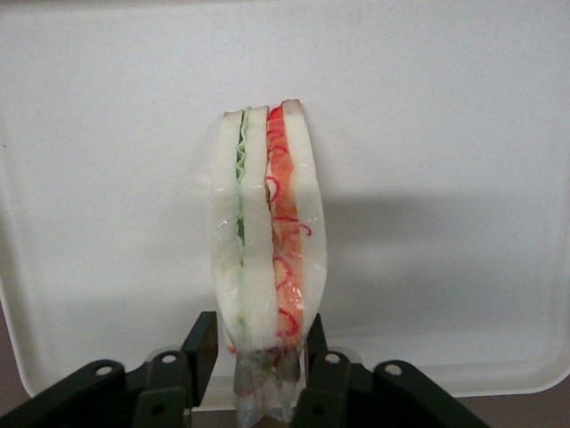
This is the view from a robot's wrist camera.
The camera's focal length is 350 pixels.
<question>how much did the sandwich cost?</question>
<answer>i can't tell the price from the photo.</answer>
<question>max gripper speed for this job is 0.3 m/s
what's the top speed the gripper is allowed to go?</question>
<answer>0.3 m/s</answer>
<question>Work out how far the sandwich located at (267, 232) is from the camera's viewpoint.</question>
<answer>14.4 centimeters</answer>
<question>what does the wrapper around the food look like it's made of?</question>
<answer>it looks like thin, clear plastic.</answer>
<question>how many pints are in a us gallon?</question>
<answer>8 pints</answer>
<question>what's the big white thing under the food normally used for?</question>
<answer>holding or carrying things</answer>
